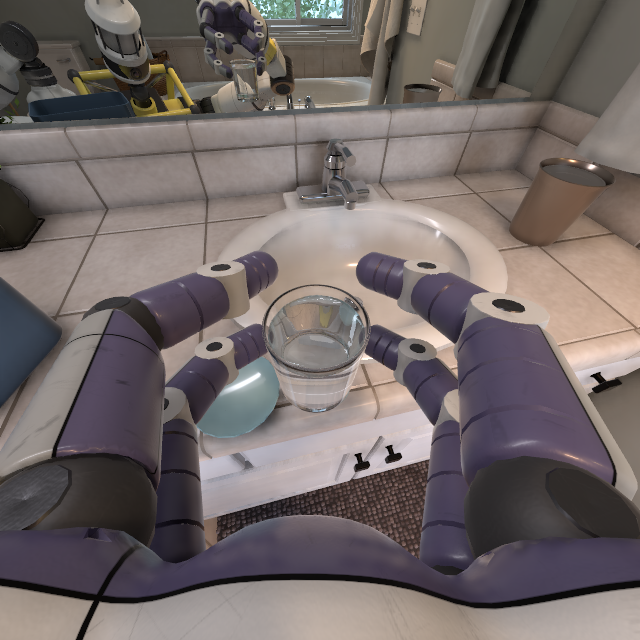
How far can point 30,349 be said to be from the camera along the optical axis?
0.32m

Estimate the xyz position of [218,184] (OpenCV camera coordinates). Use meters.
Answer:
(-0.220, -0.293, 0.580)

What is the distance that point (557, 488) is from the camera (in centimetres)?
4.7

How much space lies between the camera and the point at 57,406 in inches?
2.40

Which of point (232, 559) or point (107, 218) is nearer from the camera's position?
point (232, 559)

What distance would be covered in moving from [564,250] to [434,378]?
543 millimetres

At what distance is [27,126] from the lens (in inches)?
17.85

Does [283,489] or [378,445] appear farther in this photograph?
[283,489]

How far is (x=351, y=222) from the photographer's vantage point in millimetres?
586

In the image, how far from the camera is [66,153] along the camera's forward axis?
480 millimetres

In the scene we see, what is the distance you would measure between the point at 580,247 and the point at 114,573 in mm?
723

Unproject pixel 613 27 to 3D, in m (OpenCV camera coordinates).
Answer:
(0.544, -0.542, 0.497)

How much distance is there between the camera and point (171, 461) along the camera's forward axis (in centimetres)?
11.3

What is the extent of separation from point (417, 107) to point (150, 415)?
0.73m

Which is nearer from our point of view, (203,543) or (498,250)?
(203,543)

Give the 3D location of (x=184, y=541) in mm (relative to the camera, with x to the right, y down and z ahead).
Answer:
(-46, 76, 92)

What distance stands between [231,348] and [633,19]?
869 millimetres

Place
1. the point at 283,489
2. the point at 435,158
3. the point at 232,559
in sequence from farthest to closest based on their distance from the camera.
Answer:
the point at 283,489 > the point at 435,158 > the point at 232,559

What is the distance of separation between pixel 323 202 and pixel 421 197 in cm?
23.4

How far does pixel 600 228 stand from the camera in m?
0.55

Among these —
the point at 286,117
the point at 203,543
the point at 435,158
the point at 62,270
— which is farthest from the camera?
the point at 435,158

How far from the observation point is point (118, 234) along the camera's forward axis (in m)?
0.51

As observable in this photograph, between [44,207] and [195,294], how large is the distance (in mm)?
679
